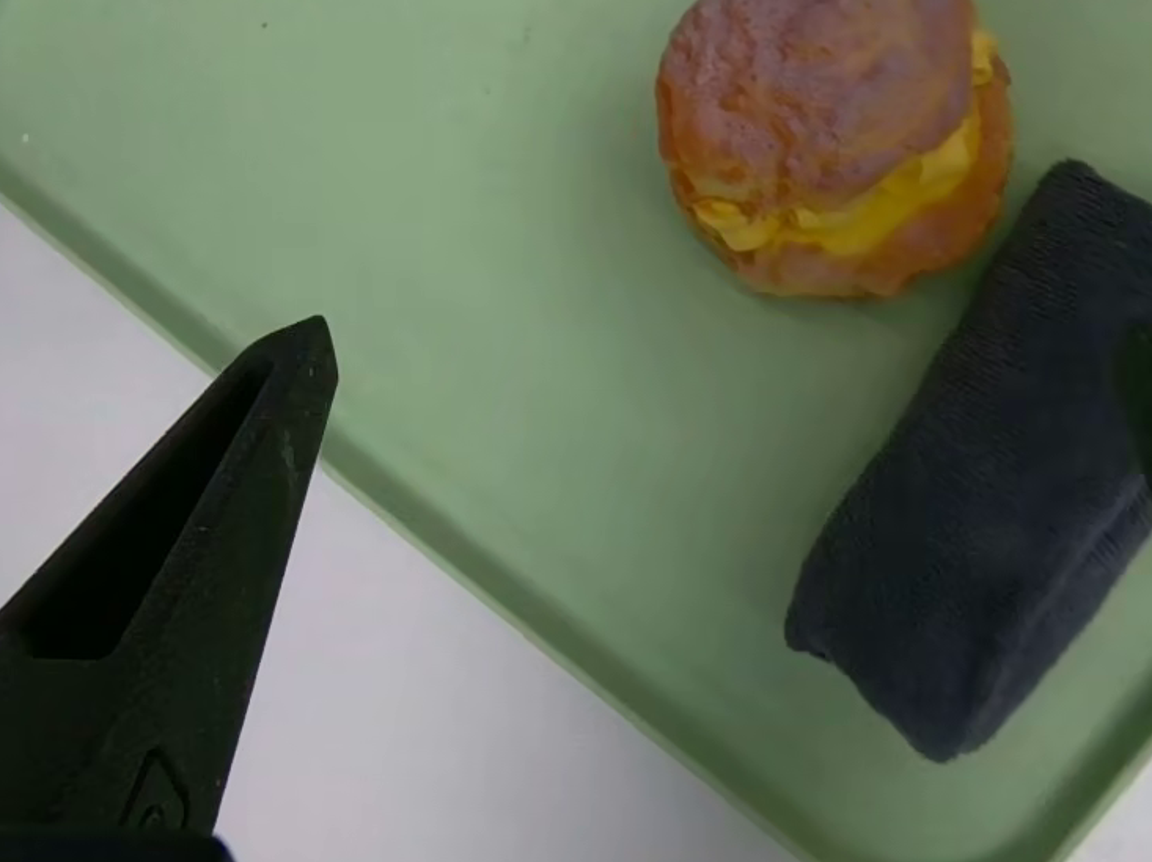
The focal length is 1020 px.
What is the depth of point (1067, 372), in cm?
19.5
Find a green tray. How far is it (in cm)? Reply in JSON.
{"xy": [305, 30], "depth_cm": 28.6}
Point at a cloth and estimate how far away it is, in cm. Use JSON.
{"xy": [990, 525], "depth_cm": 19.6}
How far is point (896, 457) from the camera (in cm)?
21.5
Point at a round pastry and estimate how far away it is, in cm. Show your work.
Pixel: (836, 124)
Edges: (677, 201), (994, 43)
Size in the image = √((994 - 677)² + (201 - 43)²) = 354 px
Real size ≈ 7.2 cm
Depth = focal length · real size / size in the image = 1020 · 7.2 / 354 = 20.7 cm
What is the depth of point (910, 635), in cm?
20.1
